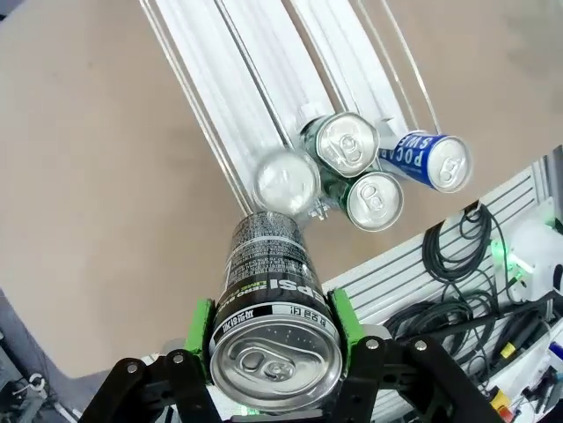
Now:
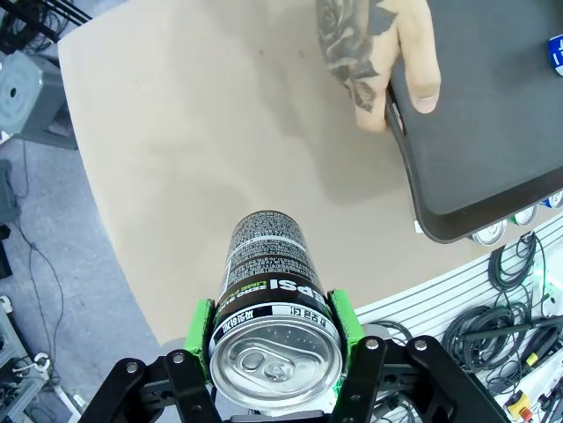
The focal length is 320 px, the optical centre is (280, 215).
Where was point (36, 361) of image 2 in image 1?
[31, 382]
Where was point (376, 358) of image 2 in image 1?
on the gripper
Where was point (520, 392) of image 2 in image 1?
[495, 389]
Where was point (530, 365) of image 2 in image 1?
[505, 357]
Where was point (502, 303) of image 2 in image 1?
[453, 295]
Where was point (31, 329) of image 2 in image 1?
[22, 351]
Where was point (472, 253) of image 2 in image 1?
[359, 255]
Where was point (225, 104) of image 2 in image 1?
[37, 140]
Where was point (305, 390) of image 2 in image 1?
moved
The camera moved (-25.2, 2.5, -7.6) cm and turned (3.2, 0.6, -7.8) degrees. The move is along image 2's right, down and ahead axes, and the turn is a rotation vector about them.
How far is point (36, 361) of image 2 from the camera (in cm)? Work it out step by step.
In image 1: (31, 382)
Lens distortion: too large to triangulate
Depth ≈ 141.9 cm
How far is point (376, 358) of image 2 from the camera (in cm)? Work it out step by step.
In image 1: it moves with the camera, so can't triangulate
Depth ≈ 9.9 cm
